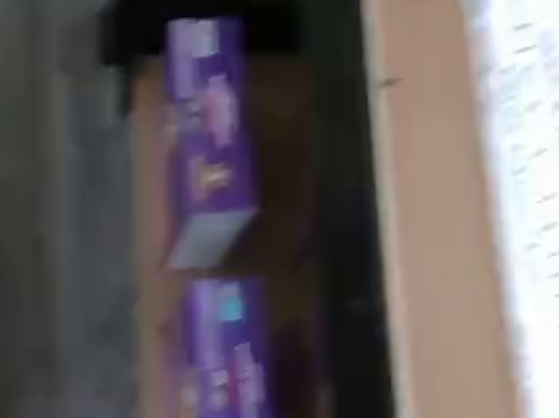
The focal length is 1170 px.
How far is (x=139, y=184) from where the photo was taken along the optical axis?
1.00 m

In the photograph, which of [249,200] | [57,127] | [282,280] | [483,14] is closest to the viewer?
[483,14]

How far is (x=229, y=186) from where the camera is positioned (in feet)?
2.55

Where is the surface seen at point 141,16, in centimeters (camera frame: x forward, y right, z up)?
(95.2, -11.2, 15.8)

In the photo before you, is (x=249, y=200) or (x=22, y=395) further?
(x=22, y=395)

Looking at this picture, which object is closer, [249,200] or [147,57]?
[249,200]

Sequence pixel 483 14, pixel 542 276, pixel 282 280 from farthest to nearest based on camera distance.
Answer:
1. pixel 282 280
2. pixel 483 14
3. pixel 542 276

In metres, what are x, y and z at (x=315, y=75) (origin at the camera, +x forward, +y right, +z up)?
(0.380, 0.012, 0.043)

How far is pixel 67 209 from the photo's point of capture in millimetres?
1043

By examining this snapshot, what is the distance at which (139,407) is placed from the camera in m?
1.01

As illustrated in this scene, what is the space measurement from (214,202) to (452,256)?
1.530 ft

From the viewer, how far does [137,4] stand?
93.8 centimetres

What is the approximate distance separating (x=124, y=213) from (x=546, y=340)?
788 millimetres

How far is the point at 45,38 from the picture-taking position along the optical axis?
3.546 feet

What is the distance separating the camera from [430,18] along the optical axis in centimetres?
33.3

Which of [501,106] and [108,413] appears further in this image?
[108,413]

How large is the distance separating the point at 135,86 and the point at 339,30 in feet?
2.24

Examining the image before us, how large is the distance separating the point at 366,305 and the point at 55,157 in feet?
2.49

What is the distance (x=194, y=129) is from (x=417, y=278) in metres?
0.49

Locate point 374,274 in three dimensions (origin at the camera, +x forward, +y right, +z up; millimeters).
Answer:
(329, 26, -18)

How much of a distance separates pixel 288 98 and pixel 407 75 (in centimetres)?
70.7

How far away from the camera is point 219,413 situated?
0.74 metres

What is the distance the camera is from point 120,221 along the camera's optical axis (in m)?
1.05
